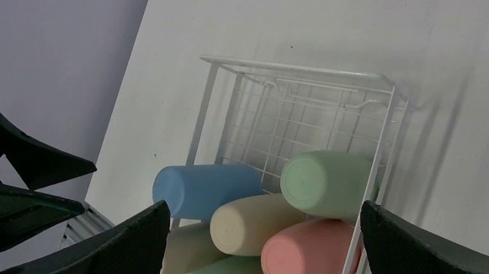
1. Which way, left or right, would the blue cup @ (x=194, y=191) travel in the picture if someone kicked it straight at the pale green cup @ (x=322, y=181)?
Right.
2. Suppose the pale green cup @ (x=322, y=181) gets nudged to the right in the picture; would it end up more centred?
No.
